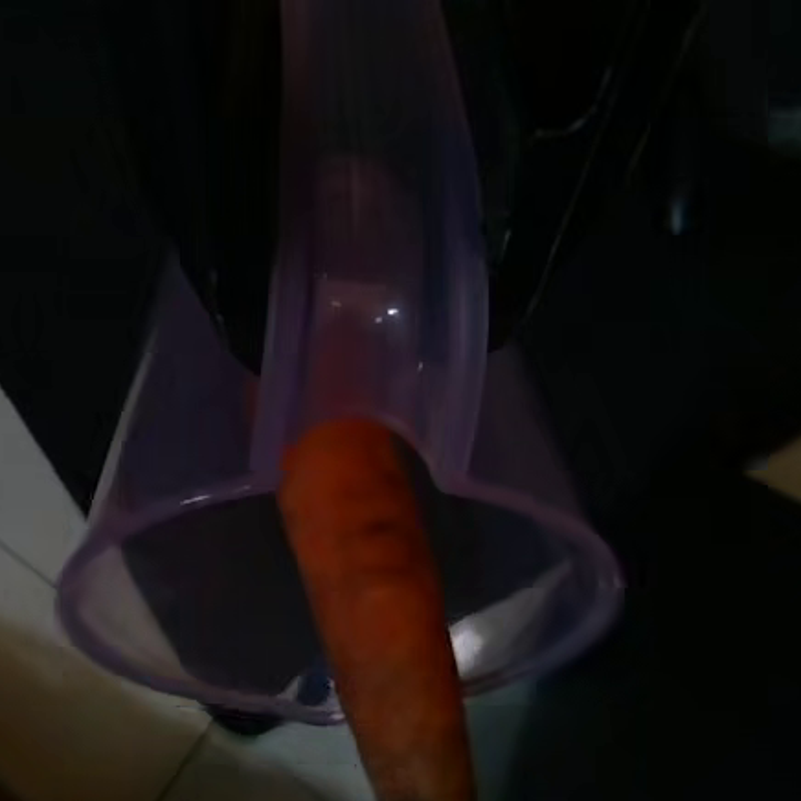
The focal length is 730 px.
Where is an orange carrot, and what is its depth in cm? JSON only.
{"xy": [383, 623], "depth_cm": 7.7}
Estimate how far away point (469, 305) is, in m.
0.079
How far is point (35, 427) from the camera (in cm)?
83.8
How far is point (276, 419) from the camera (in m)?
0.079
